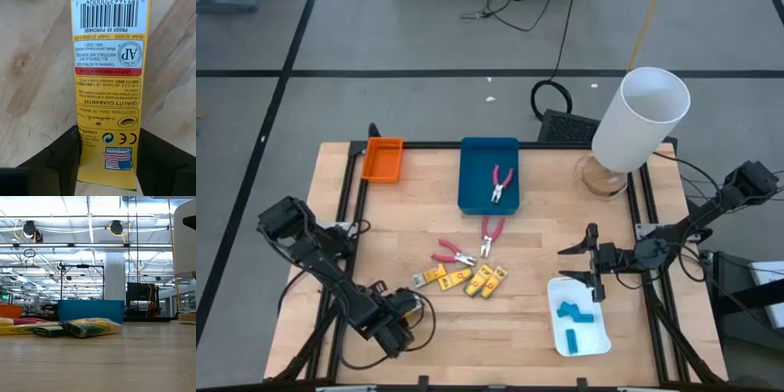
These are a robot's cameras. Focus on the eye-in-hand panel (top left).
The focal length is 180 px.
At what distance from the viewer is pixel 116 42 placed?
76 mm

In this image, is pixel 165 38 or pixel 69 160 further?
pixel 165 38

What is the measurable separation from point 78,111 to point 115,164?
0.108 ft

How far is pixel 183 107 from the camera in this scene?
108 millimetres

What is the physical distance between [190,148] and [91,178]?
0.216 ft

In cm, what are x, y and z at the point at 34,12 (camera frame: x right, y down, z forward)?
(-3.6, -4.8, 9.6)

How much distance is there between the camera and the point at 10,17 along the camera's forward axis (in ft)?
0.316

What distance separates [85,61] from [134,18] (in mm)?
27

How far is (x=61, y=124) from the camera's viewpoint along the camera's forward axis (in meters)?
0.110

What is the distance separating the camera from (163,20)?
9.7cm

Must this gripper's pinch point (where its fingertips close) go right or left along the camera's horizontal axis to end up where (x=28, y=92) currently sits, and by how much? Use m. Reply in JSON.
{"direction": "left", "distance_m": 0.046}

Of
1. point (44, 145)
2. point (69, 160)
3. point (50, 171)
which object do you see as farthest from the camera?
point (44, 145)

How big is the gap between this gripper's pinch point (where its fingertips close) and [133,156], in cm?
2.7

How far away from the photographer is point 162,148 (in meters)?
0.074

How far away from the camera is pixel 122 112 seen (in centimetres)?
8.4

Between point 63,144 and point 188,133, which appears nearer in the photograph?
point 63,144

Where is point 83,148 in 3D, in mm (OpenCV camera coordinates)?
(-8, 27, 93)

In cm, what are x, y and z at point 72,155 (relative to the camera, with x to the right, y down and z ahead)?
(-1.1, 2.5, 7.5)

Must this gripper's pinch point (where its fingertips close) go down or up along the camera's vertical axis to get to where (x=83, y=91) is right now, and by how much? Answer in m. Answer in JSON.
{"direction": "up", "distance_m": 0.023}

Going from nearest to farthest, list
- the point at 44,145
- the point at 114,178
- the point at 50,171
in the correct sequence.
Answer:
1. the point at 50,171
2. the point at 114,178
3. the point at 44,145

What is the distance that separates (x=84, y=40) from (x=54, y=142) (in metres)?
0.048

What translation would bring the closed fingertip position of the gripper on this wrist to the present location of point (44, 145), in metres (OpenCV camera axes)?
(-0.038, 0.011, 0.004)

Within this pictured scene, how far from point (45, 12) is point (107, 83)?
0.055m

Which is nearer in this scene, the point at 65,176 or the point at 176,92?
the point at 65,176

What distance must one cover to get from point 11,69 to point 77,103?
0.156 ft

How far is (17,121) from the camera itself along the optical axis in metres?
0.110

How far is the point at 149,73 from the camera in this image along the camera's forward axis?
0.103 m
